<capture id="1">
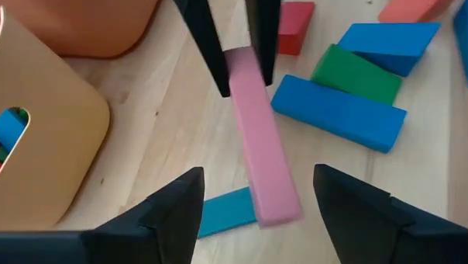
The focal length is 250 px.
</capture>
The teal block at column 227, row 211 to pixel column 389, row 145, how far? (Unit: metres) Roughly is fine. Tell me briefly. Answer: Roughly 0.12 metres in a straight line.
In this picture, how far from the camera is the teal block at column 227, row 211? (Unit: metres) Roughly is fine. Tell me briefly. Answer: Roughly 0.18 metres from the viewpoint.
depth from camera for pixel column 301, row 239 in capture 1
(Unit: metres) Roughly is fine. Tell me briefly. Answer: 0.17 metres, roughly.
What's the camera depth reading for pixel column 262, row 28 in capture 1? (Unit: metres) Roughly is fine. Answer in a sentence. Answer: Pixel column 262, row 28 in capture 1 sits about 0.10 metres away.
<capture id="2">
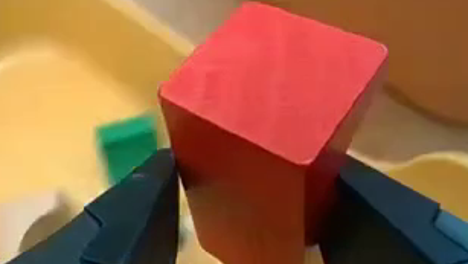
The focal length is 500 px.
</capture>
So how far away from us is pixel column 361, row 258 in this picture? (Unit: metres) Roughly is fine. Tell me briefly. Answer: Looks like 0.08 metres.
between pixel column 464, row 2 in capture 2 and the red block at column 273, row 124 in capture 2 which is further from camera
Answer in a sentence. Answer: My answer is pixel column 464, row 2 in capture 2.
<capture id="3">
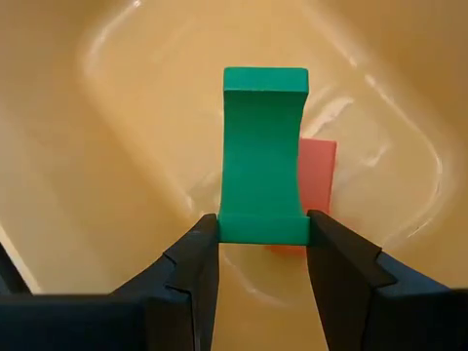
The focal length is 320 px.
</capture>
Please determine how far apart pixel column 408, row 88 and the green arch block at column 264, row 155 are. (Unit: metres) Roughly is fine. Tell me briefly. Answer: approx 0.12 metres
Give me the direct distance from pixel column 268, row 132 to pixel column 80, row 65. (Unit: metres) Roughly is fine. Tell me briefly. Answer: Roughly 0.16 metres.
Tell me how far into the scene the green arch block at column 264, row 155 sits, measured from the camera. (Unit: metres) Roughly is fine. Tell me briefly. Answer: About 0.11 metres from the camera.
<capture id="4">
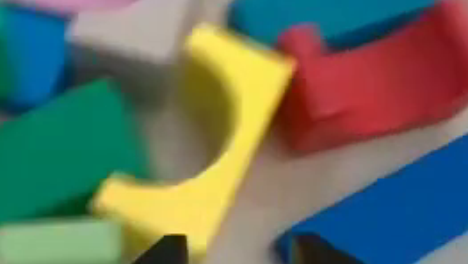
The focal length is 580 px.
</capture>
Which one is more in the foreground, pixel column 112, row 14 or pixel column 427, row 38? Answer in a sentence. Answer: The nearer one is pixel column 112, row 14.
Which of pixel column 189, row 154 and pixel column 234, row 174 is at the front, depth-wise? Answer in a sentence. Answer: The closer one is pixel column 234, row 174.
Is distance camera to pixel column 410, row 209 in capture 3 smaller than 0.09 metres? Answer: No
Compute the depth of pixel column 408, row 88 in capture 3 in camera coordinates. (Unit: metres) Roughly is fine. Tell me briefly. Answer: Around 0.18 metres.
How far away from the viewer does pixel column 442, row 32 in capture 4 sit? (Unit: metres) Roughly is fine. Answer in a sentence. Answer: It's 0.18 metres away.
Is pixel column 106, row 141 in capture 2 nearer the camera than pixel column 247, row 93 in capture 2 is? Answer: No
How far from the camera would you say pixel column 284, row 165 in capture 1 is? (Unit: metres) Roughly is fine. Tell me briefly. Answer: Roughly 0.09 metres from the viewpoint.
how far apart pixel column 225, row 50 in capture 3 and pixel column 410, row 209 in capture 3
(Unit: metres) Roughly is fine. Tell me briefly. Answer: Looks like 0.15 metres.
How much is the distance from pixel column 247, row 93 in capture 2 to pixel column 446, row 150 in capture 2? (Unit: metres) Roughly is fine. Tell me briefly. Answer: Approximately 0.23 metres.
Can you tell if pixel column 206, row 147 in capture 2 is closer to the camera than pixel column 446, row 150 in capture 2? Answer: Yes
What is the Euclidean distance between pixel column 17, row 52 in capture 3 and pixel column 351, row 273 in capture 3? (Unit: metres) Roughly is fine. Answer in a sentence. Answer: I'd say 0.18 metres.
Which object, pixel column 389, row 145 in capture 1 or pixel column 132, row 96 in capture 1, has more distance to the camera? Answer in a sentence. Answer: It would be pixel column 132, row 96 in capture 1.
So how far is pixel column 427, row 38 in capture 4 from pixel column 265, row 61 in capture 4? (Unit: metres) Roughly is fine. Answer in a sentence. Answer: It's about 0.06 metres.
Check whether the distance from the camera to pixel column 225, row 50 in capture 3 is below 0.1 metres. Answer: No
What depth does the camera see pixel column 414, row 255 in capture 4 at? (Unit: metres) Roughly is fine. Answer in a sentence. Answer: Pixel column 414, row 255 in capture 4 sits about 0.16 metres away.
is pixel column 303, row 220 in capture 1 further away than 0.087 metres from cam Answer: Yes
